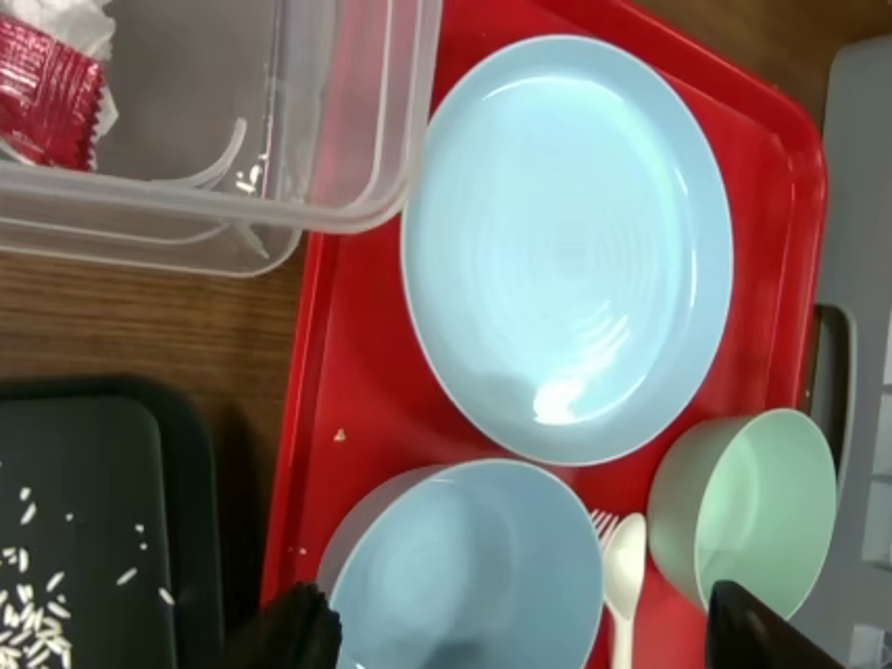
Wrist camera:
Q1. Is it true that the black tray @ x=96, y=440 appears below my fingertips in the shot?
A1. no

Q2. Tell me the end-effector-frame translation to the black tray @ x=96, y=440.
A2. left: 13.6 centimeters, then down: 4.1 centimeters, then forward: 11.4 centimeters

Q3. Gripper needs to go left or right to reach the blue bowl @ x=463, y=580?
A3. left

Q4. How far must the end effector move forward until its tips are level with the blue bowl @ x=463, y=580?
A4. about 15.3 centimeters

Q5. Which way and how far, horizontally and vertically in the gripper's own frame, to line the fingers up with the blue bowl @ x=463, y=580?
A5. left: 2.5 centimeters, then down: 13.6 centimeters

